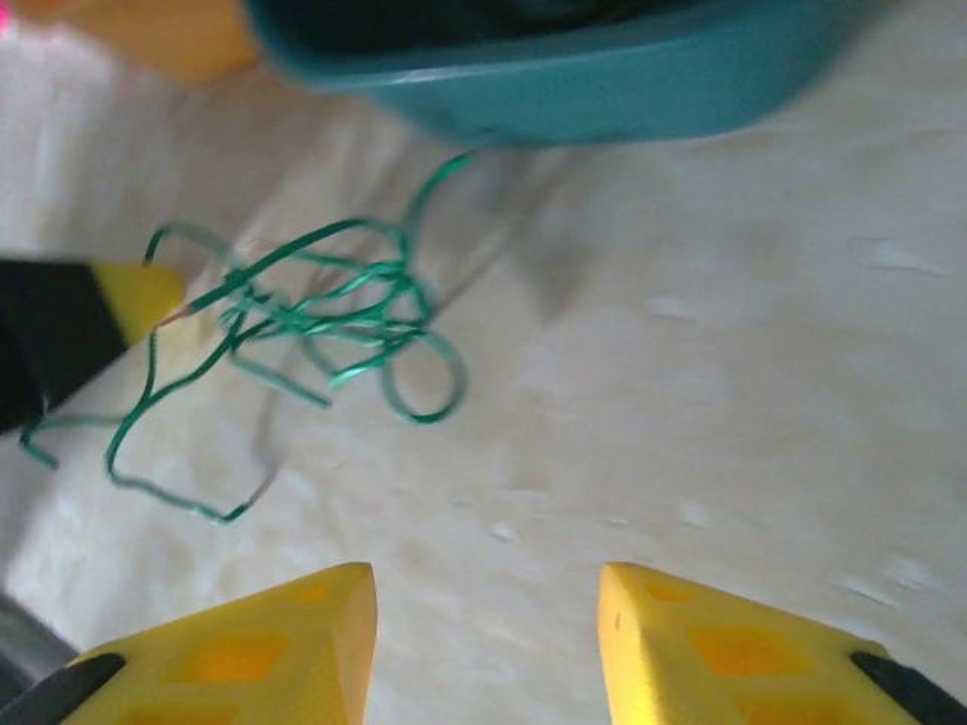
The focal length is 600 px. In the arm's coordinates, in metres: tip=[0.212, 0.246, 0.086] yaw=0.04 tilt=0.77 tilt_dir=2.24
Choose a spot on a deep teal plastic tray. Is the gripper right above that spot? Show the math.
Deep teal plastic tray: pixel (481, 71)
Spot straight below the gripper: (627, 536)
Offset right in the image ≈ -0.006 m
Offset up in the image ≈ 0.097 m
Image right, in the arm's axes = (cos(yaw), sin(yaw)) = (cos(0.04), sin(0.04)) = (0.999, 0.040)
Image up, in the arm's axes = (-sin(yaw), cos(yaw)) = (-0.040, 0.999)
Move = offset right × image right + offset up × image up = -0.006 × (0.999, 0.040) + 0.097 × (-0.040, 0.999) = (-0.010, 0.097) m
Target = tip + move = (0.212, 0.246) + (-0.010, 0.097) = (0.202, 0.343) m
Length of the move = √((-0.010)² + 0.097²) = 0.098 m
Lined up (within 0.02 m)? 0.098 ≥ 0.02, so no
